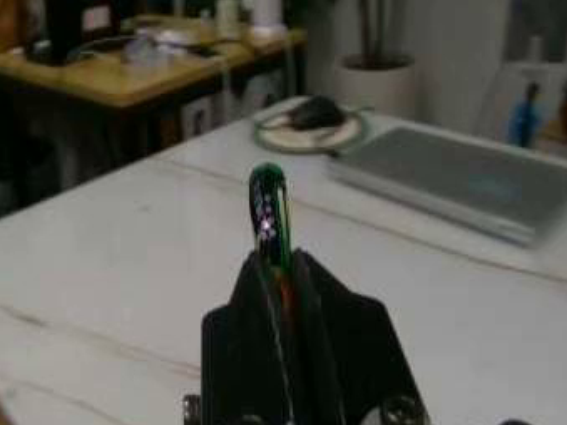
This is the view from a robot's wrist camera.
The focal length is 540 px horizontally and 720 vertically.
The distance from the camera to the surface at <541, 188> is 74 cm.
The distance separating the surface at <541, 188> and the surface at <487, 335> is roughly 27 cm.
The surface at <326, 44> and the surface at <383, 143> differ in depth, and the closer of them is the surface at <383, 143>.
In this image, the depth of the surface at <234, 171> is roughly 89 cm.
